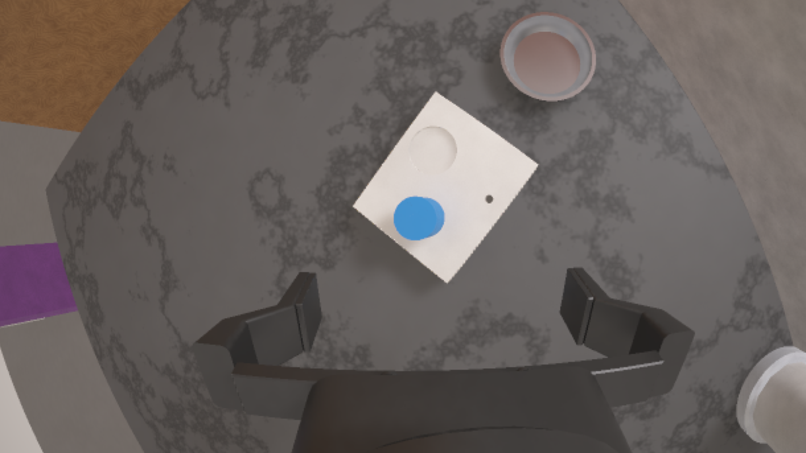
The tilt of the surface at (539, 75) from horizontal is 0 degrees.
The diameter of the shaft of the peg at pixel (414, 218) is 1 in.
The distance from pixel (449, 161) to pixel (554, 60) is 5 in.
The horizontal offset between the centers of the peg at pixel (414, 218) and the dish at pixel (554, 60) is 6 in.
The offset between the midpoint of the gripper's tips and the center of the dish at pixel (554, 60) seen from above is 6 in.
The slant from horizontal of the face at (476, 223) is 0 degrees.
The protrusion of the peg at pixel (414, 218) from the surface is 1 in.
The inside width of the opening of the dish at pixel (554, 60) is 3 in.
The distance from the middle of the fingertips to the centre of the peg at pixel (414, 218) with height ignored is 2 in.
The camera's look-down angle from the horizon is 74 degrees.
